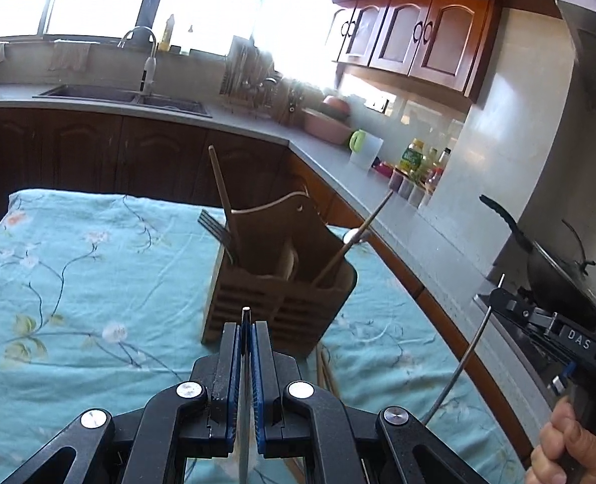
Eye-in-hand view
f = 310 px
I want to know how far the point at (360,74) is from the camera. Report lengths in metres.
1.75 m.
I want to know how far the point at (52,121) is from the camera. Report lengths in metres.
0.86 m.
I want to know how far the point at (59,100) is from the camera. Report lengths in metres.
0.85 m.
